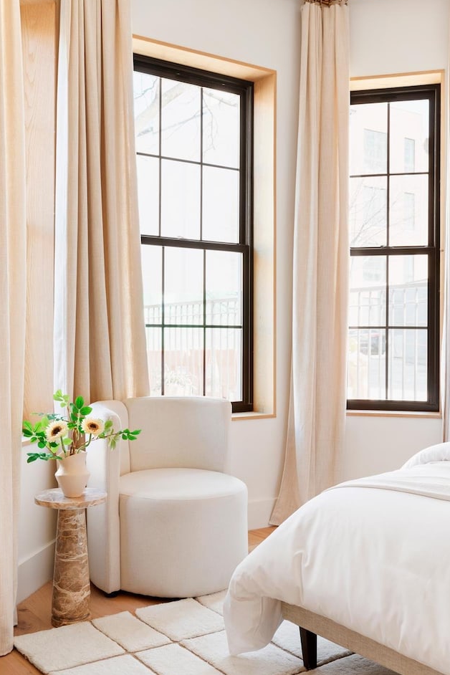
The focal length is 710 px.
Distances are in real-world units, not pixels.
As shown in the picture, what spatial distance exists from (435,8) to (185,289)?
2.32 meters

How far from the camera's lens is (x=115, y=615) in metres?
2.88

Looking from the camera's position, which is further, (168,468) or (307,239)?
(307,239)

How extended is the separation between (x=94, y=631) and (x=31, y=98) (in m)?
2.46

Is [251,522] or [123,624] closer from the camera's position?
[123,624]

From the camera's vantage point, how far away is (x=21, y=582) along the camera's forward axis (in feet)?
9.94

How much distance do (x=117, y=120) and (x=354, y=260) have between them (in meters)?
1.82

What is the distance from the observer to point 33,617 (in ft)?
9.48

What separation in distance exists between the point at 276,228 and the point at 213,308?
24.8 inches

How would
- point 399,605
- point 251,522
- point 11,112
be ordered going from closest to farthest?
point 399,605 → point 11,112 → point 251,522

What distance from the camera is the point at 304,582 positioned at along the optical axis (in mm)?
2163

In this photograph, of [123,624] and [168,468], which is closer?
[123,624]

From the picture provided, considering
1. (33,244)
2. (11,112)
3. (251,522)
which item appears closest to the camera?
(11,112)

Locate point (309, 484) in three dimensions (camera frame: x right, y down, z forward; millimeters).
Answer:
(506, 881, 4264)

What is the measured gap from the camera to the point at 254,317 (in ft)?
14.8

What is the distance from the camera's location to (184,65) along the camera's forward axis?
4.21 m

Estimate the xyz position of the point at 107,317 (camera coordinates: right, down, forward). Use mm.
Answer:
(-586, -102, 3531)

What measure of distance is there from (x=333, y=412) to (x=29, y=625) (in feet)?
7.28

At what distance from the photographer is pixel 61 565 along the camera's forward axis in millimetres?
2873

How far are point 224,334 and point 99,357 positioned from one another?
3.65 ft

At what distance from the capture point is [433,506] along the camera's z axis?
207 cm

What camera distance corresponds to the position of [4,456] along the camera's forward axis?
2505 mm

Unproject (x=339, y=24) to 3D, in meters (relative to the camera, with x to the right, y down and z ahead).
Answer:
(0.70, -1.92, 4.37)
